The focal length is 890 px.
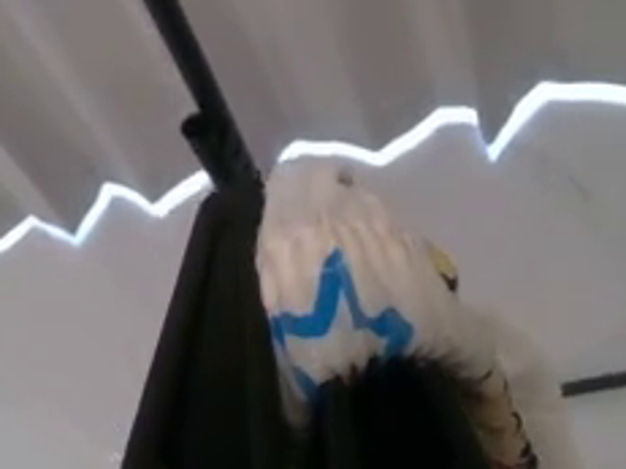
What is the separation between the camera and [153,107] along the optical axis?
4.738 feet

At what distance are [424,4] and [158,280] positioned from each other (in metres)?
0.625

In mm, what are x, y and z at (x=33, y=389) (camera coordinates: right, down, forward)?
(-477, 265, 1457)

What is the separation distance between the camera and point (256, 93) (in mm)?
1450

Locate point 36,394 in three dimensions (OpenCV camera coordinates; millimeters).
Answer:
(-470, 274, 1452)

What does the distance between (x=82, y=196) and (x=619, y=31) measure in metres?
0.944

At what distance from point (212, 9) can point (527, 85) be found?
1.760 feet

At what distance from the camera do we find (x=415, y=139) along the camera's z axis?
1533mm

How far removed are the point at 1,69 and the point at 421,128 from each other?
70.7cm

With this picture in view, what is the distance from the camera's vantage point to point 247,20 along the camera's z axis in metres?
1.328

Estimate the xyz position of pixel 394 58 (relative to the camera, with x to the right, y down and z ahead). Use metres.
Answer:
(0.125, -0.278, 1.414)

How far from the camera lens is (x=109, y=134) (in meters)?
1.488

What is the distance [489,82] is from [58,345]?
2.759 ft

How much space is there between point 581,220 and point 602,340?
198 millimetres

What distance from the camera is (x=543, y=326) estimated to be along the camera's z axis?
131.2cm

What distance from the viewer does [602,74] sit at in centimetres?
147.3

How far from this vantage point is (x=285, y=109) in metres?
1.495

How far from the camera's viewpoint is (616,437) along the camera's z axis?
120.2 centimetres
